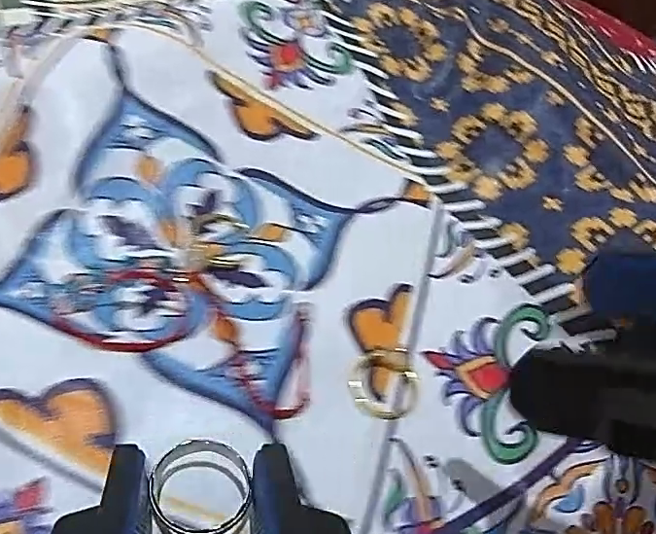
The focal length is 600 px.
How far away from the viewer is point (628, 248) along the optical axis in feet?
0.557

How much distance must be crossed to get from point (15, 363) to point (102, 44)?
0.116m

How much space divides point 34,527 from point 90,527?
3.8 cm

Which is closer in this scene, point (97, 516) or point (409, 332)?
point (97, 516)

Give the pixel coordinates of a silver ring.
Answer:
(203, 493)

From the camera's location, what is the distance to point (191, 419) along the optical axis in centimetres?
13.8

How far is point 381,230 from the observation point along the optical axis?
0.658 ft

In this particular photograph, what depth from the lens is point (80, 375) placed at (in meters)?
0.135

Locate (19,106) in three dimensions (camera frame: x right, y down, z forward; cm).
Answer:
(-9.6, -5.4, 16.9)

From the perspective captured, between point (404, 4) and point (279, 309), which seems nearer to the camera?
point (279, 309)

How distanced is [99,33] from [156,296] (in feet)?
0.339

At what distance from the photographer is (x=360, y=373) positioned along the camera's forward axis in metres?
0.161

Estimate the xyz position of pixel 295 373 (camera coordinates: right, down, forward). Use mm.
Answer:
(-8, 28, 154)

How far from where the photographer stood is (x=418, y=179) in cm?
21.9

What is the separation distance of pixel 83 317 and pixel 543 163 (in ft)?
0.540

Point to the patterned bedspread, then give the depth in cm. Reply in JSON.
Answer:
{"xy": [540, 156], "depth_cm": 21.0}

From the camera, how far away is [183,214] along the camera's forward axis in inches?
7.01

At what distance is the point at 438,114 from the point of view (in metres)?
0.238

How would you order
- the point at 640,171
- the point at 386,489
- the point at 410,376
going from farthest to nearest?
the point at 640,171
the point at 410,376
the point at 386,489
